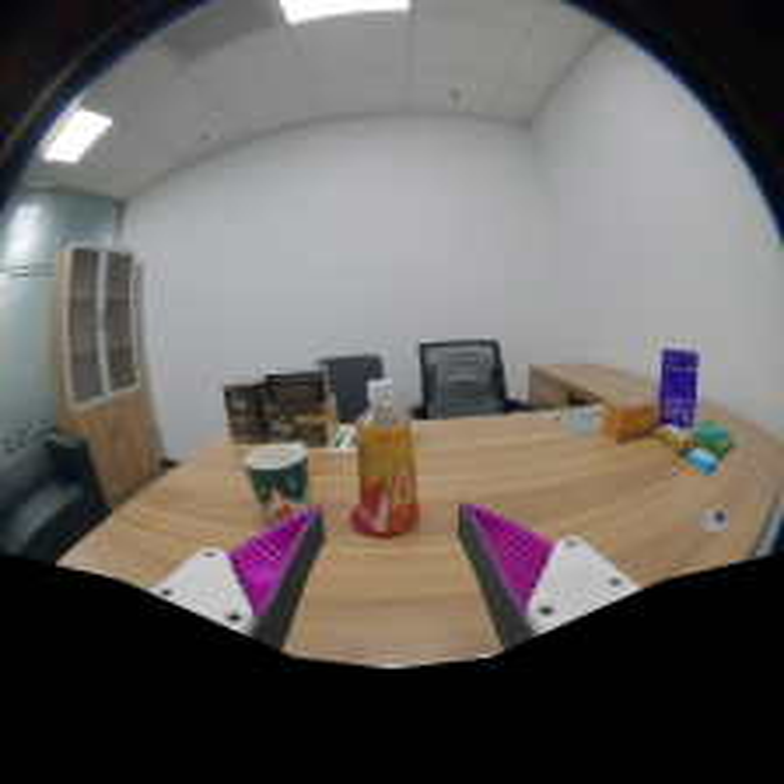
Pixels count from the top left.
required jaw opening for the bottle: 6.4 centimeters
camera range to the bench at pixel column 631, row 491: 34.5 centimeters
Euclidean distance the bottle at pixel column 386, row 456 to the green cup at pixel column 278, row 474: 13.9 centimeters
